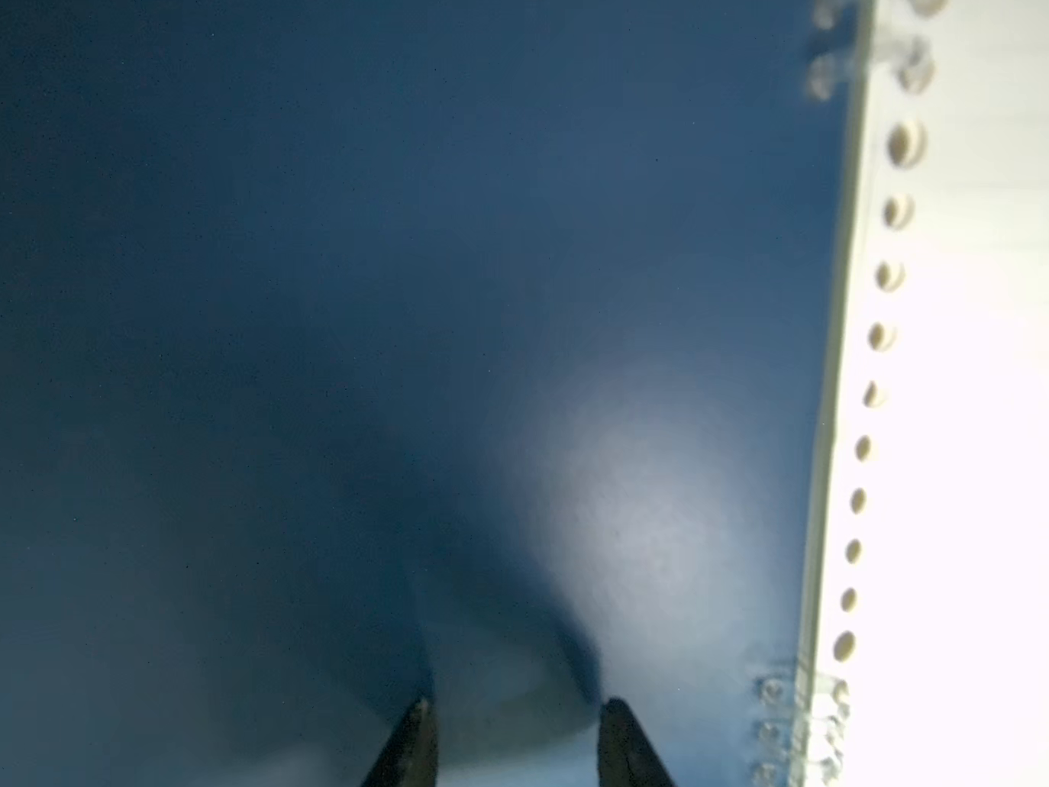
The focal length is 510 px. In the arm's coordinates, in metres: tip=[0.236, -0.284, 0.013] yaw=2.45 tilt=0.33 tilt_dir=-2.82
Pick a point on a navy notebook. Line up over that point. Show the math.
Navy notebook: pixel (319, 282)
Where the gripper would land: (512, 692)
Offset right in the picture ≈ -0.030 m
Offset up in the picture ≈ 0.072 m
Picture right, in the arm's axes = (cos(yaw), sin(yaw)) = (cos(2.45), sin(2.45)) = (-0.770, 0.638)
Picture up, in the arm's axes = (-sin(yaw), cos(yaw)) = (-0.638, -0.770)
Move = offset right · picture right + offset up · picture up = -0.030 · (-0.770, 0.638) + 0.072 · (-0.638, -0.770) = (-0.023, -0.075) m
Goal = tip + move = (0.236, -0.284) + (-0.023, -0.075) = (0.213, -0.359) m
Distance to move = √((-0.023)² + (-0.075)²) = 0.078 m
Lined up before moving (within 0.02 m)? 0.078 ≥ 0.02, so no
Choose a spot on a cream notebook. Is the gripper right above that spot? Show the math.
Cream notebook: pixel (1026, 693)
Where the gripper would land: (512, 692)
Offset right in the picture ≈ 0.122 m
Offset up in the picture ≈ -0.014 m
Picture right, in the arm's axes = (cos(yaw), sin(yaw)) = (cos(2.45), sin(2.45)) = (-0.770, 0.638)
Picture up, in the arm's axes = (-sin(yaw), cos(yaw)) = (-0.638, -0.770)
Move = offset right · picture right + offset up · picture up = 0.122 · (-0.770, 0.638) + (-0.014) · (-0.638, -0.770) = (-0.085, 0.089) m
Goal = tip + move = (0.236, -0.284) + (-0.085, 0.089) = (0.151, -0.195) m
Distance to move = √((-0.085)² + 0.089²) = 0.123 m
Lined up (within 0.02 m)? 0.123 ≥ 0.02, so no
